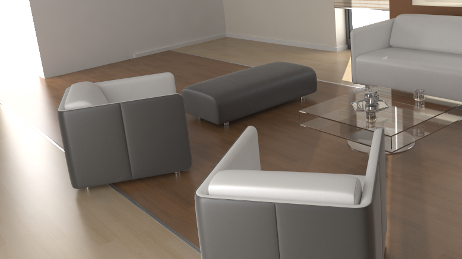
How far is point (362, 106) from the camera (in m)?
4.240
